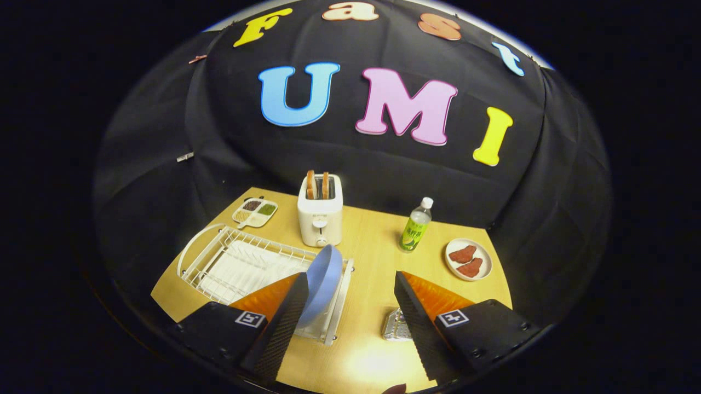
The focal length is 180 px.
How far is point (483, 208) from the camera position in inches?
30.12

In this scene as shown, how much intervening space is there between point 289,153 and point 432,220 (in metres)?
0.736

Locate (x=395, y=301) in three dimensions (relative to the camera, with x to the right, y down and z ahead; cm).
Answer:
(9.8, 27.9, 37.7)

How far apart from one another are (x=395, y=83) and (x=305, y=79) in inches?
12.42

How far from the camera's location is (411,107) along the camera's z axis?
1.699 feet

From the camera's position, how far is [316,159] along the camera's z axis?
671mm

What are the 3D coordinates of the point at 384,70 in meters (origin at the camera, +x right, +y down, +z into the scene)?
(0.096, -0.516, 0.436)

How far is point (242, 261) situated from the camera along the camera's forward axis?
41.0 centimetres

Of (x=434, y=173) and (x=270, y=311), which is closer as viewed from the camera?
(x=270, y=311)

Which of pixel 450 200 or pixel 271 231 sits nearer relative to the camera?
pixel 271 231

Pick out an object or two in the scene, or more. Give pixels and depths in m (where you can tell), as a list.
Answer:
- green-labelled bottle (415, 227): 0.466 m
- white wire dish rack (241, 262)
- white toaster (320, 216): 0.433 m
- pale blue round plate (323, 282)
- wooden desk (372, 257): 0.505 m
- small divided tray (254, 212): 0.589 m

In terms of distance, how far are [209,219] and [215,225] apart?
385 millimetres

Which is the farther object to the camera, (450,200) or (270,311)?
(450,200)

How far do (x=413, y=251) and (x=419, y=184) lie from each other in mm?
330

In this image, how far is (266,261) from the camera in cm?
42.8

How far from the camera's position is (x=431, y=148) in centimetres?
60.7

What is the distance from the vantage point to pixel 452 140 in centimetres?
57.6

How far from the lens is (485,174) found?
2.128 feet
